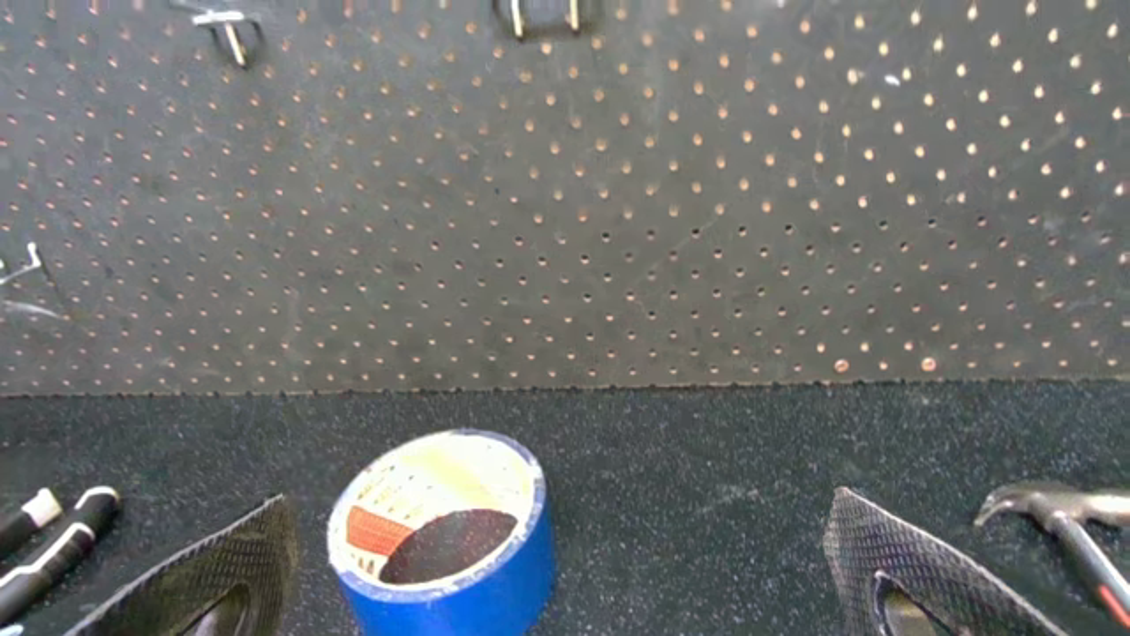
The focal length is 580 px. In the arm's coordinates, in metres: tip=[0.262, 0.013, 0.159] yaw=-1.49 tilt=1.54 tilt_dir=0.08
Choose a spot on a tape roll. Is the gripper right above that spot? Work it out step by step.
Tape roll: pixel (444, 592)
Spot straight below the gripper: below the picture
Gap right in the picture ≈ -0.051 m
Gap up in the picture ≈ 0.058 m
Picture right, in the arm's axes = (cos(yaw), sin(yaw)) = (cos(-1.49), sin(-1.49)) = (0.081, -0.997)
Picture up, in the arm's axes = (-sin(yaw), cos(yaw)) = (0.997, 0.081)
Move = gap right * picture right + gap up * picture up = -0.051 * (0.081, -0.997) + 0.058 * (0.997, 0.081) = (0.054, 0.056) m
New position = tip + move = (0.262, 0.013) + (0.054, 0.056) = (0.316, 0.069) m
Distance to move = sqrt(0.054^2 + 0.056^2) = 0.078 m
Lined up (within 0.02 m)? 0.078 >= 0.02, so no
